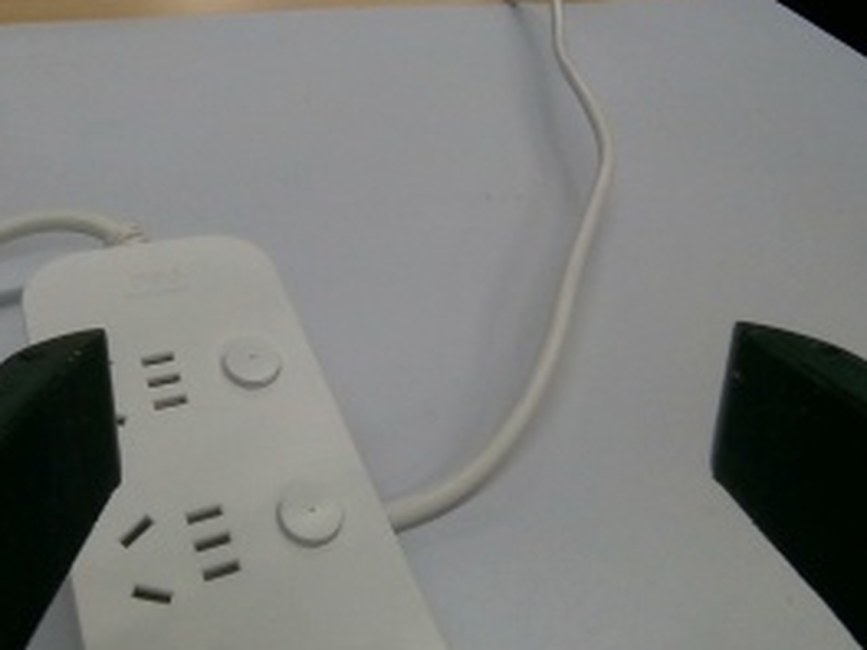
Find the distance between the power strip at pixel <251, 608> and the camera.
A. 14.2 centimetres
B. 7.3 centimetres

A. 14.2 centimetres

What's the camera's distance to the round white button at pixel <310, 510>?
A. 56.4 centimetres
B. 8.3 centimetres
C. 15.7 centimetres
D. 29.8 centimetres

C. 15.7 centimetres

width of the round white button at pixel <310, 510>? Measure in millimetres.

14 millimetres

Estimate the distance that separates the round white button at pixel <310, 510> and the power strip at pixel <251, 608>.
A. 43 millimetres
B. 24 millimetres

B. 24 millimetres

